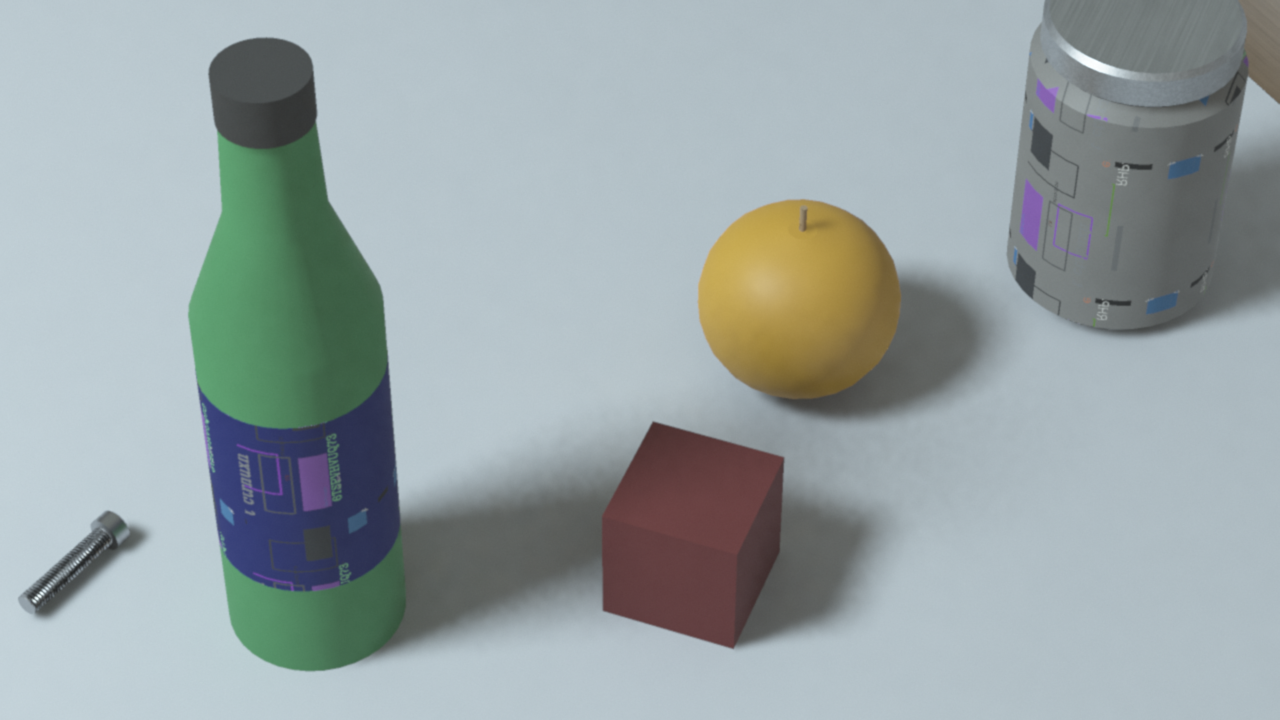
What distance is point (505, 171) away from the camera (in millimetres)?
1204

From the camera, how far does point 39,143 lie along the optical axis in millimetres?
1216

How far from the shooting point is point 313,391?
0.933 meters

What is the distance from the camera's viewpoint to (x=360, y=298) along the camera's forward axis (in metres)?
0.933

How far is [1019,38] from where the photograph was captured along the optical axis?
1.265 meters

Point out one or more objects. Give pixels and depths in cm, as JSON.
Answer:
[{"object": "jar", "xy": [1126, 156], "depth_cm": 107.5}, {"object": "bolt", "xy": [76, 560], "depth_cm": 104.5}]

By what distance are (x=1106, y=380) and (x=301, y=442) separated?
1.068 ft

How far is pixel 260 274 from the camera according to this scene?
2.994ft

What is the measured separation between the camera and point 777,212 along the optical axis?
108.9 centimetres

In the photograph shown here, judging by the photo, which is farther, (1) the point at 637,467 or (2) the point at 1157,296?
(2) the point at 1157,296

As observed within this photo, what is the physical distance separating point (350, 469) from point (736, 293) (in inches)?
6.96

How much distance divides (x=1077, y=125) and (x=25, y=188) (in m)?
0.410

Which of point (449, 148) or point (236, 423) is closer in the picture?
point (236, 423)

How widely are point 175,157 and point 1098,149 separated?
14.47 inches

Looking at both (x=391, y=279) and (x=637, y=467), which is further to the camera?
(x=391, y=279)

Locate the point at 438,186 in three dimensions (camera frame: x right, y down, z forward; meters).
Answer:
(-0.078, -0.067, 1.198)

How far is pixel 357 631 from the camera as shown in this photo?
3.331 ft

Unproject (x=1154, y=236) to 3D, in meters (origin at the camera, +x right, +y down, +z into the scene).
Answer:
(0.184, -0.044, 1.101)
